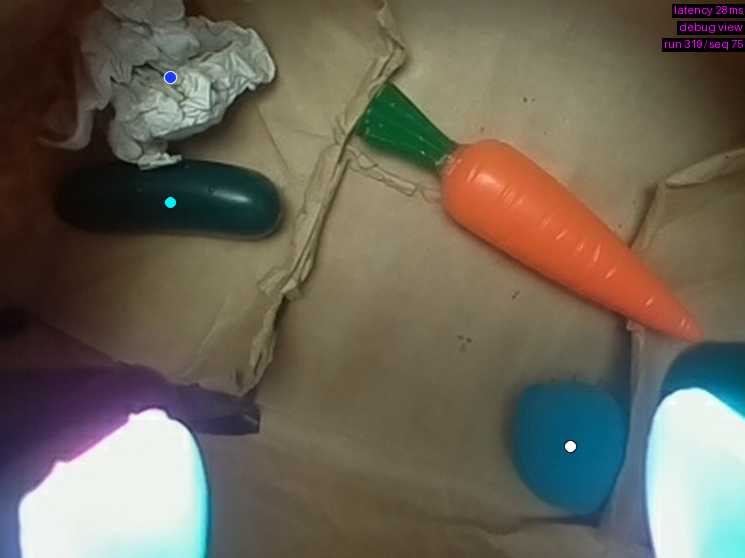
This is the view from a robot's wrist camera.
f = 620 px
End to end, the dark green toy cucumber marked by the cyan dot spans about 7 cm.
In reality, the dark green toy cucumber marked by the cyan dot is 2 cm wide.
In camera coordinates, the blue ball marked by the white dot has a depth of 18 cm.
